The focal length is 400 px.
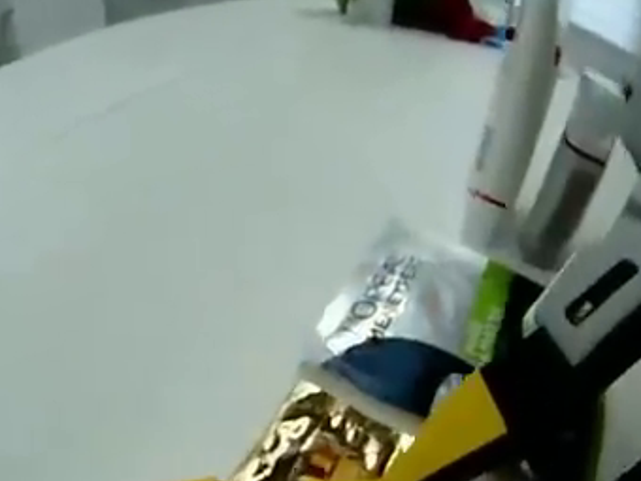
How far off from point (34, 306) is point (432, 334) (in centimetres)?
20.2

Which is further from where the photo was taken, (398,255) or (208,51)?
(208,51)

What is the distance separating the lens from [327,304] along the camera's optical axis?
19.2cm

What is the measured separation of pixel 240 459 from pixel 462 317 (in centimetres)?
12.4

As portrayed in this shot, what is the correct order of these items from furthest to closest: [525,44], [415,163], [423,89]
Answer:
[423,89] > [415,163] > [525,44]

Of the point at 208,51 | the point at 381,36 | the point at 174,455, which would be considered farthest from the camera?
the point at 381,36

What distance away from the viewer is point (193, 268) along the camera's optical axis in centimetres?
20.0

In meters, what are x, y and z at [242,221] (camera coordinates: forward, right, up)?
(0.234, -0.046, 0.012)

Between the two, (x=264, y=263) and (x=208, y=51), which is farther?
(x=208, y=51)

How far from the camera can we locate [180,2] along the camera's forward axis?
2.632 m

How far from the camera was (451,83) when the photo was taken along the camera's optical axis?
0.533 m

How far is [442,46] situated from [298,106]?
591 millimetres

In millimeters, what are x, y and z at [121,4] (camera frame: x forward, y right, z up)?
(2785, -1597, 2181)

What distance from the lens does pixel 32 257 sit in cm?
19.4

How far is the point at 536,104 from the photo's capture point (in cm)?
18.2

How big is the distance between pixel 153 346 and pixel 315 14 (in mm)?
1028

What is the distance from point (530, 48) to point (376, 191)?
146mm

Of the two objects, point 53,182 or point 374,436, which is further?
point 53,182

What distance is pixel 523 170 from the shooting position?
209mm

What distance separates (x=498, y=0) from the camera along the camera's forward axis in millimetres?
1831

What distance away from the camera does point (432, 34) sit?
3.019 feet

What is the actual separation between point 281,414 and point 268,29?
0.773 metres

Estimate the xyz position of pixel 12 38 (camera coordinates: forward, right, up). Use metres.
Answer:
(1.745, -1.829, 1.407)
